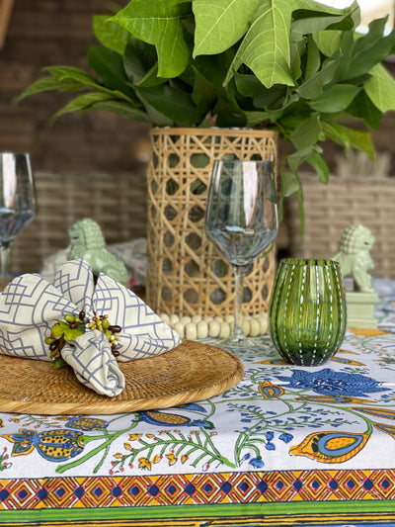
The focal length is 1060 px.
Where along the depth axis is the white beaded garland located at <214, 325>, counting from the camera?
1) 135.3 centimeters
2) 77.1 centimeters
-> 1
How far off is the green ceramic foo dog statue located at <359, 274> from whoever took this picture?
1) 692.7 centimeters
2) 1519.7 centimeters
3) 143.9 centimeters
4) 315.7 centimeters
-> 3
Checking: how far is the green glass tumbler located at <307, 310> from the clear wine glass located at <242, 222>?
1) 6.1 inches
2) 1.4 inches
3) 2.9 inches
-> 1
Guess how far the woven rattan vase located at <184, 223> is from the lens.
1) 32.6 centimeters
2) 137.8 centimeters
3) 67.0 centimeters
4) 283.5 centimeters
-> 2
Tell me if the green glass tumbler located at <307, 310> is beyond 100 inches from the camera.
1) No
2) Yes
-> 1
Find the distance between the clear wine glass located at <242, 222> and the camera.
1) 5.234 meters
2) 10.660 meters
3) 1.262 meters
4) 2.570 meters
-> 3
